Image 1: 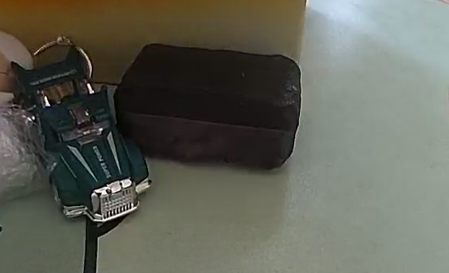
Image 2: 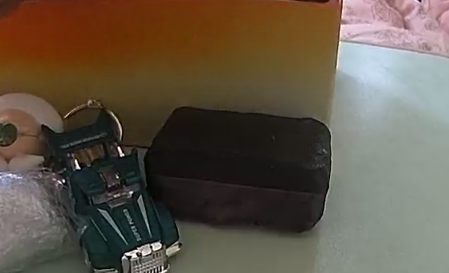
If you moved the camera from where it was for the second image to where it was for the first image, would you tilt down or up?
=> down
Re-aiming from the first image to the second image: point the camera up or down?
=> up
